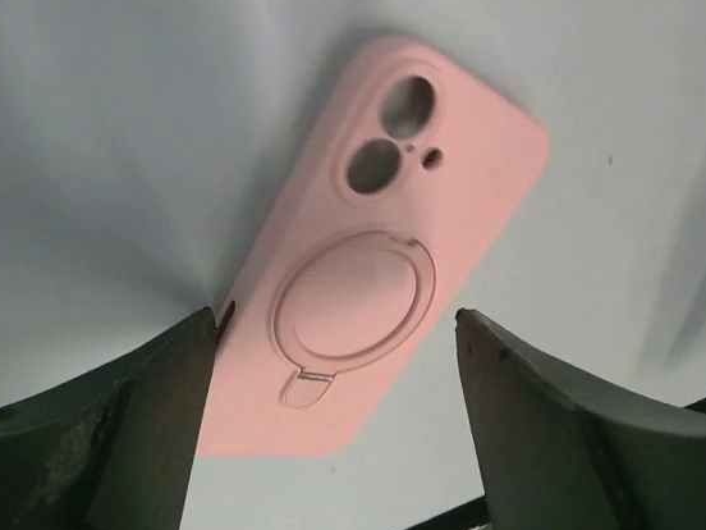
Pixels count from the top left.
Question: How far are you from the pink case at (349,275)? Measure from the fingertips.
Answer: 15 millimeters in a straight line.

